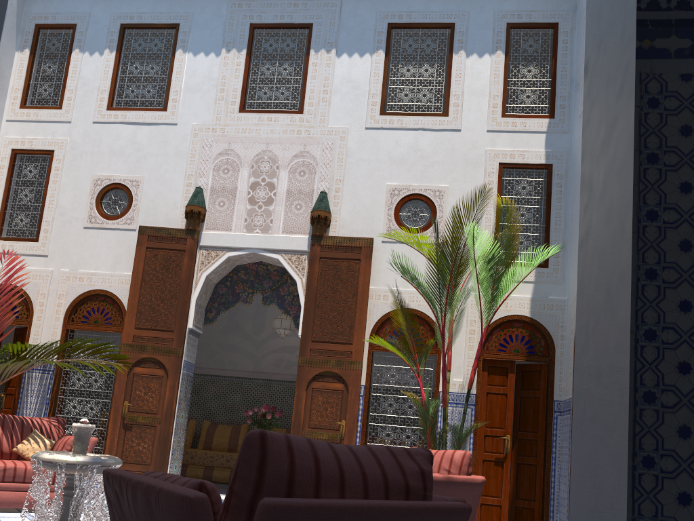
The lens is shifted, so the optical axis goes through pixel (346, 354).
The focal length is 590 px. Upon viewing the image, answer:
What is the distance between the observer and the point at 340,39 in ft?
19.1

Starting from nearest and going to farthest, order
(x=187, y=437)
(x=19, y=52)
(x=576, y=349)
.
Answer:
(x=576, y=349)
(x=19, y=52)
(x=187, y=437)

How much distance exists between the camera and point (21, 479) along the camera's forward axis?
417 cm

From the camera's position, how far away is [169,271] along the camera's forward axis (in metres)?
5.54

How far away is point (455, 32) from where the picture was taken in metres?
5.67

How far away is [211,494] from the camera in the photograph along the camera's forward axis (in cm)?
144

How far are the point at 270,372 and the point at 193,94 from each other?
134 inches

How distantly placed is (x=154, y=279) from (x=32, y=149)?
202cm

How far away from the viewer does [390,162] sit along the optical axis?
5544 millimetres

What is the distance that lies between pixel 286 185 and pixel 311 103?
0.86 metres

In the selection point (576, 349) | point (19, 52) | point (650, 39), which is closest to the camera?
point (576, 349)

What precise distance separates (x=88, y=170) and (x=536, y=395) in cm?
480

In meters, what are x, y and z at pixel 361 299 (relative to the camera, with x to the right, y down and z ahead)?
(0.13, -0.49, 5.29)

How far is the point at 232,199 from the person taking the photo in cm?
567

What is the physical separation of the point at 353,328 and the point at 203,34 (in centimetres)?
344

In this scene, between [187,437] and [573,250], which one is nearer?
[573,250]

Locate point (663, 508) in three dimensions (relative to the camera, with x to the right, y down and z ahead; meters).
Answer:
(0.28, 0.14, 0.52)

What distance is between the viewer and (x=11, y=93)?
6156 millimetres

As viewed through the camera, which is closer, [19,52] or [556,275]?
[556,275]

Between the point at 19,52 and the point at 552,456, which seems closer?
the point at 552,456

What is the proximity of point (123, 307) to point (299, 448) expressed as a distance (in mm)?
4838

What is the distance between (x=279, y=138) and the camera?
571 cm

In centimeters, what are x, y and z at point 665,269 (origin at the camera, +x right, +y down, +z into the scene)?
(30, -8, 55)
